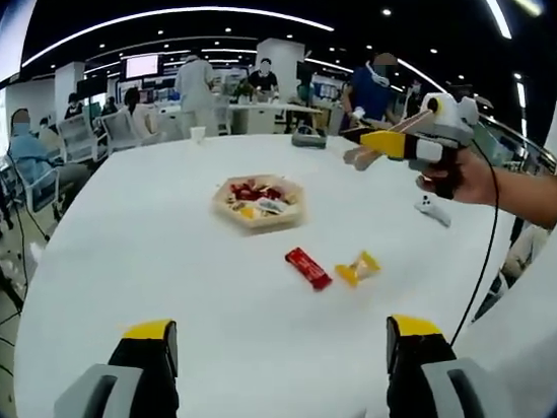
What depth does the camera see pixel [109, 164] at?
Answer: 69.2 cm
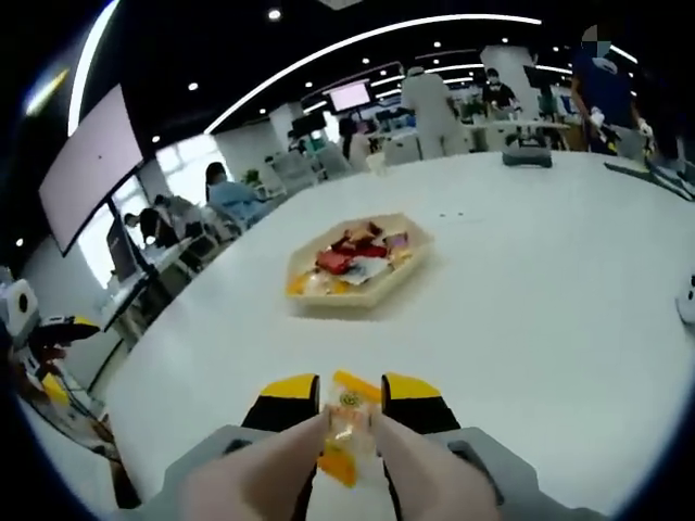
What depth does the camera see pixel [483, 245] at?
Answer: 27.1 cm
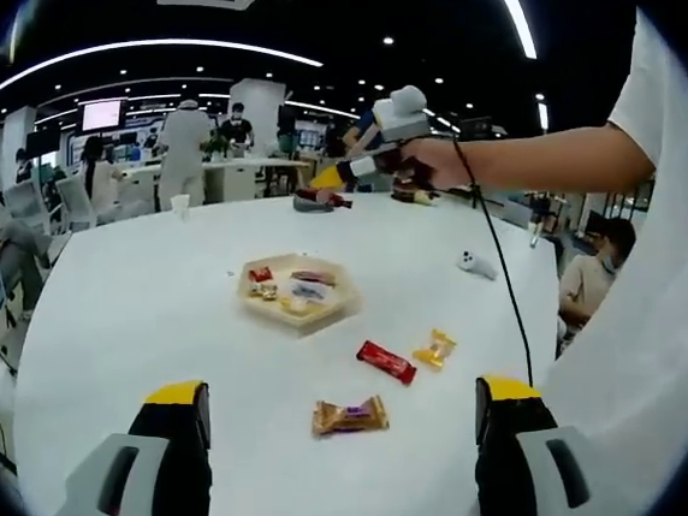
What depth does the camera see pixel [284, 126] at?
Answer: 349.8 cm
